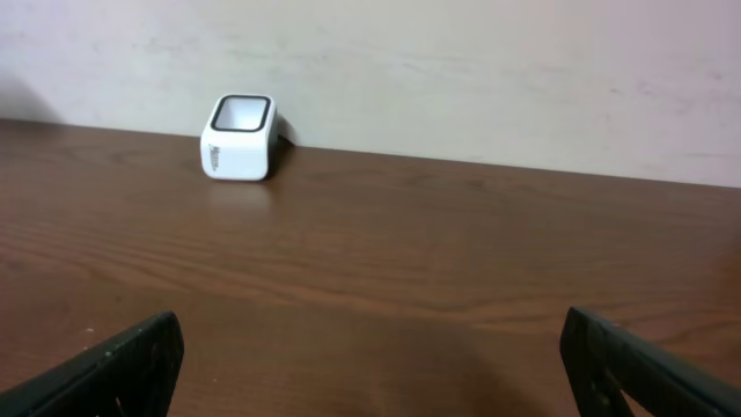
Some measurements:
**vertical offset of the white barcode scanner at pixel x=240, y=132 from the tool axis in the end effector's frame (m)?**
Shift 0.043 m down.

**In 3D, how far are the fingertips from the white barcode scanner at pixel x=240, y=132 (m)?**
My estimate: 0.445 m.

